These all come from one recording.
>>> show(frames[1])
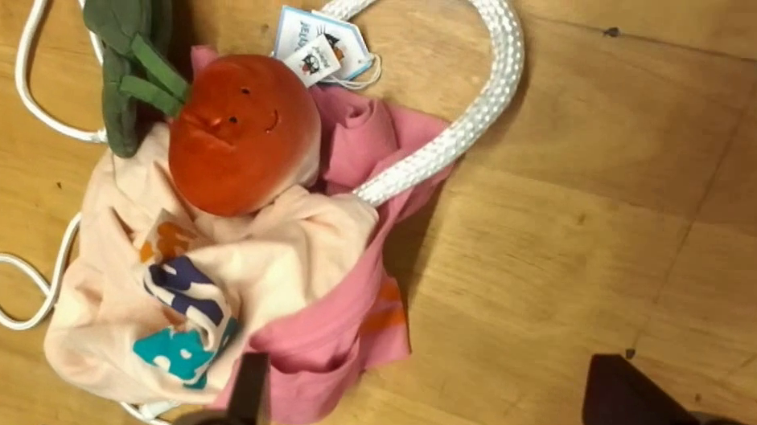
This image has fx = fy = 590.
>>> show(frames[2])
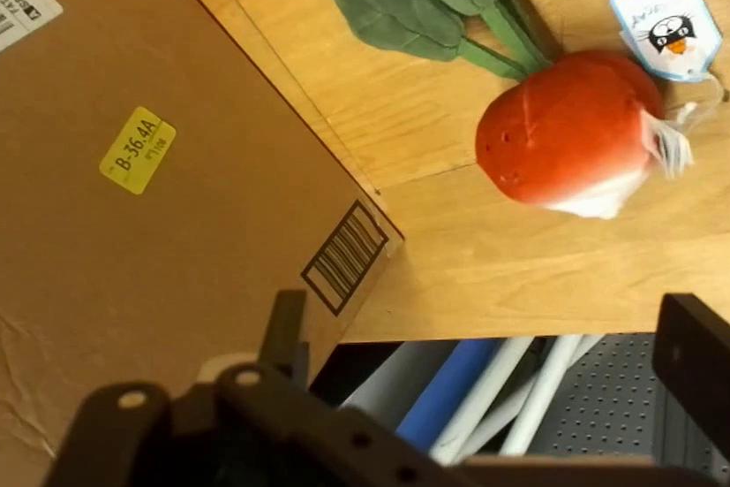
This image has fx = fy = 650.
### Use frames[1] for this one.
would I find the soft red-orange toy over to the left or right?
left

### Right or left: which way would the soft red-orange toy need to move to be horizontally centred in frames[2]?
left

